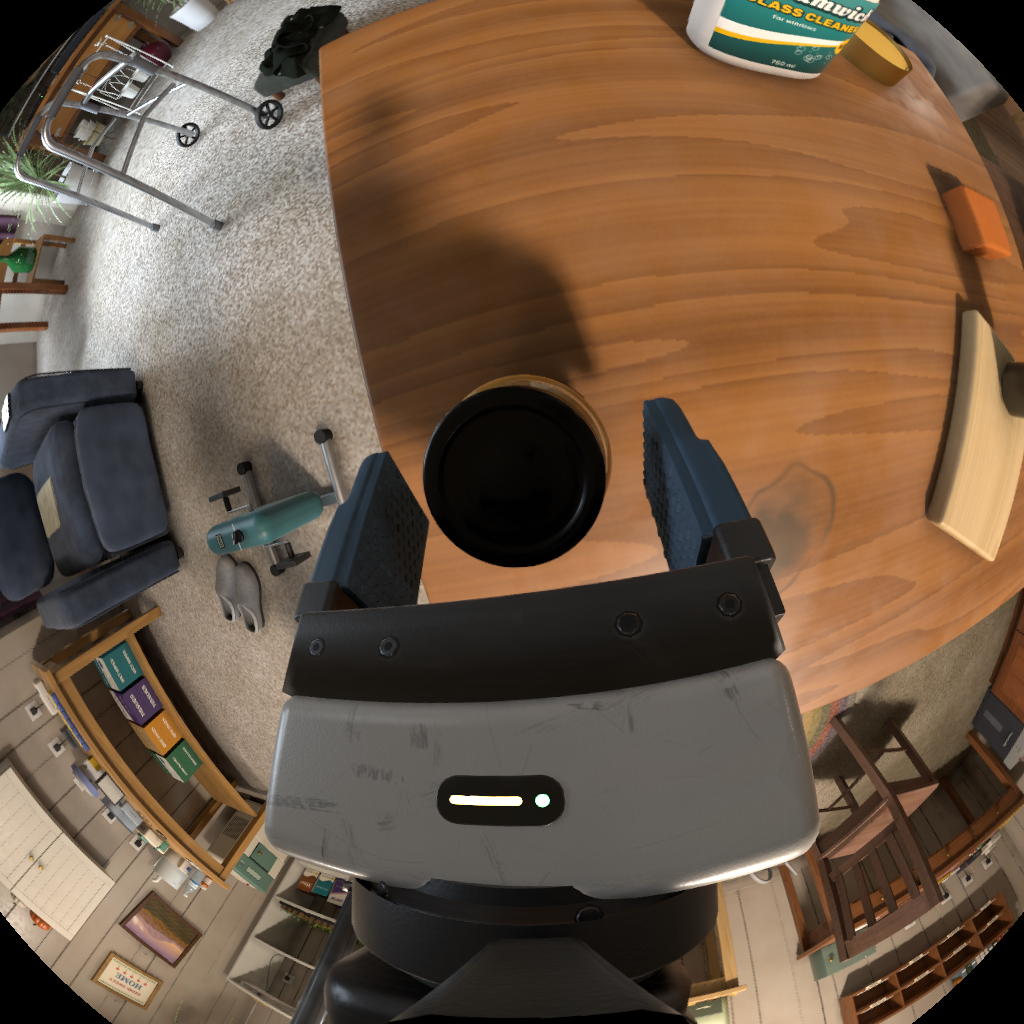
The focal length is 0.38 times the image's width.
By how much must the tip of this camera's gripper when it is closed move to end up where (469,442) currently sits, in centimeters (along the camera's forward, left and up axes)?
(-3.0, 1.5, 0.3)

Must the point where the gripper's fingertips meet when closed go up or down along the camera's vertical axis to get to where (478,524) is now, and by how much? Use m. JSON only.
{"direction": "down", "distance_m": 0.018}

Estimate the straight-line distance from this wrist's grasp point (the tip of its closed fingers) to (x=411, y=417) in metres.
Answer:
0.087

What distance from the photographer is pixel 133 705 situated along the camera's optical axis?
1.075m

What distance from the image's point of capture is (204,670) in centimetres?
138.1

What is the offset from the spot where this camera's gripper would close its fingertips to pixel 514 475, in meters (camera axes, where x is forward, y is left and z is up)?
(-0.030, 0.003, -0.006)

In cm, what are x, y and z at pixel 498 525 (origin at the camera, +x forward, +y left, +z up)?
(10.6, 0.4, -0.4)

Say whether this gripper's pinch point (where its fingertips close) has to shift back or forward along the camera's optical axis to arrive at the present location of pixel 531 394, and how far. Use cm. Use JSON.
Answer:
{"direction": "back", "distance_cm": 3.7}

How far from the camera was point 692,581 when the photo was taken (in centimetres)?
6.2

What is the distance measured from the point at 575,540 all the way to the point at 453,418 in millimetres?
45

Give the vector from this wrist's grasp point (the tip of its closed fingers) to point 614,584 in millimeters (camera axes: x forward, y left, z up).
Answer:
(-65, -14, -28)

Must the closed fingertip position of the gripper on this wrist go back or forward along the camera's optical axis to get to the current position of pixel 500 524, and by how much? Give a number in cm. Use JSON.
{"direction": "back", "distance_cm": 2.5}

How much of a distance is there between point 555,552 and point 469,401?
4.5cm

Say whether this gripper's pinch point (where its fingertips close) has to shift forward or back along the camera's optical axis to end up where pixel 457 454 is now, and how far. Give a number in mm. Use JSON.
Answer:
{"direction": "back", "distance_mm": 29}

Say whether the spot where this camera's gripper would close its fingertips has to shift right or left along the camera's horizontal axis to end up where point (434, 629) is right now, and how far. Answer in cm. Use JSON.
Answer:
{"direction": "left", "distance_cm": 1.8}

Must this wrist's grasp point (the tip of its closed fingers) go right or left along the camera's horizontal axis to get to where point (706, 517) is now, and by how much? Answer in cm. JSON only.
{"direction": "right", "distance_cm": 3.9}

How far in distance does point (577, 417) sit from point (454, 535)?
4.5 cm

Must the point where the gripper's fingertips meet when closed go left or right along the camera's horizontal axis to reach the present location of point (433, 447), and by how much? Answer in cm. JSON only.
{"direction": "left", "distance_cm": 2.4}

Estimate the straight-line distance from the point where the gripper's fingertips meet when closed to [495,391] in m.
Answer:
0.039

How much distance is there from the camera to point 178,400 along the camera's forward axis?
3.353 feet
